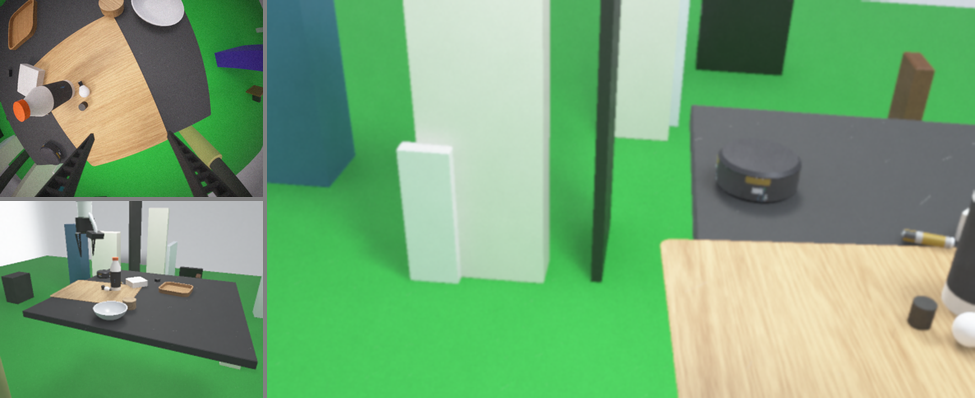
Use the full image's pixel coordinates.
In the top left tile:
The bulb near 83,90 to the cap near 83,106, how far?
a) 7.0 cm
b) 3.9 cm

b)

What distance is the bulb near 83,90 from the camera at?
a) 23.4 cm
b) 43.8 cm
c) 153.0 cm
d) 81.9 cm

a)

Any idea how far the cylinder near 111,7 is from the tray near 27,27?
a) 41.2 cm
b) 28.8 cm

b)

What's the depth to the cap near 83,106?
a) 44.7 cm
b) 24.6 cm
c) 81.1 cm

b)

Find out if the bottle near 44,99 is farther than 8.3 cm from the camera
a) Yes
b) No

a)

Depth to the can near 51,153, please.
a) 56.7 cm
b) 26.8 cm

b)

